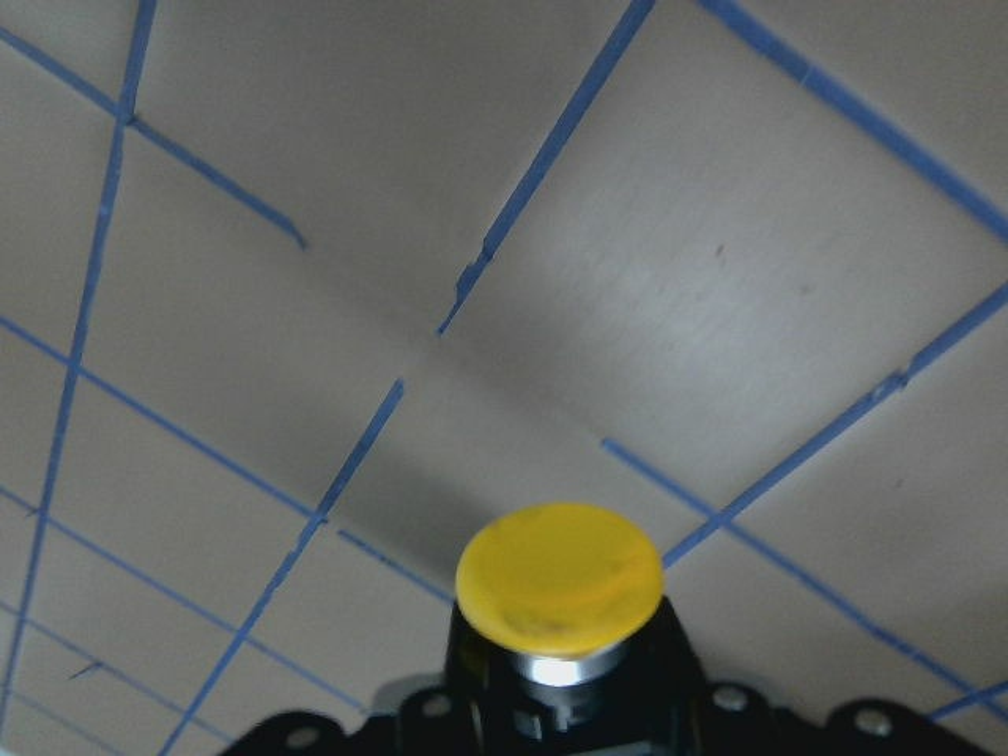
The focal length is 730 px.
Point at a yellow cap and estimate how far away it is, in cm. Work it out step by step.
Pixel: (558, 578)
Edge pixels: (455, 580), (662, 580)
Size in the image = 662 - 455 = 207 px
True size ≈ 4.3 cm
Depth = focal length × true size / size in the image = 730 × 4.3 / 207 = 15.2 cm
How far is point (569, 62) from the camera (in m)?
0.374
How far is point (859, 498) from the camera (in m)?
0.477
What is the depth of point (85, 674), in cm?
94.1
